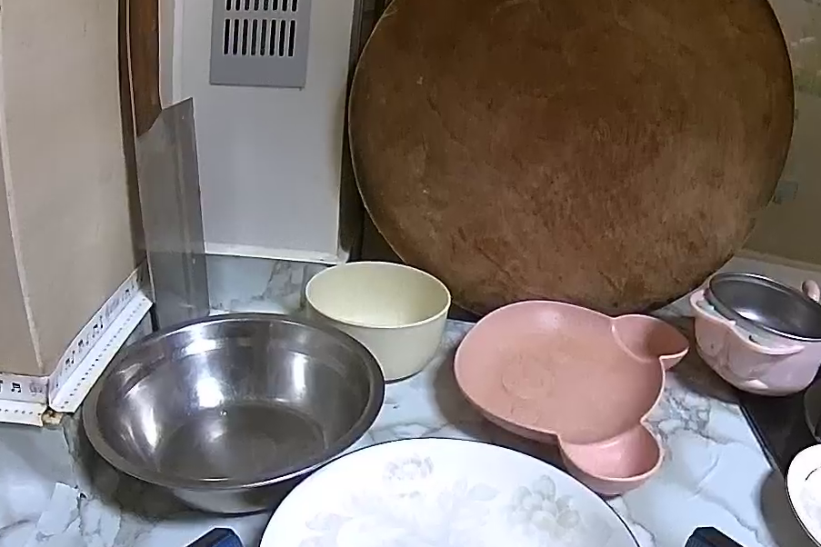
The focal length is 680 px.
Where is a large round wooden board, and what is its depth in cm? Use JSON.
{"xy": [571, 115], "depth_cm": 52.3}
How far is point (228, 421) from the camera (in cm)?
47.1
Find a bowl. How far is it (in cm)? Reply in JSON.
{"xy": [223, 411], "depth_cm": 47.7}
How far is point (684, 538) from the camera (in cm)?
43.3
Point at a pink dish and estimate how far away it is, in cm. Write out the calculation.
Pixel: (565, 374)
Endpoints: (454, 364), (650, 411)
Apparent size = √((650 - 454)² + (411 - 364)²) = 202 px
True size ≈ 15.9 cm
Distance = focal length × true size / apparent size = 680 × 15.9 / 202 = 53.5 cm
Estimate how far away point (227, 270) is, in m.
0.584
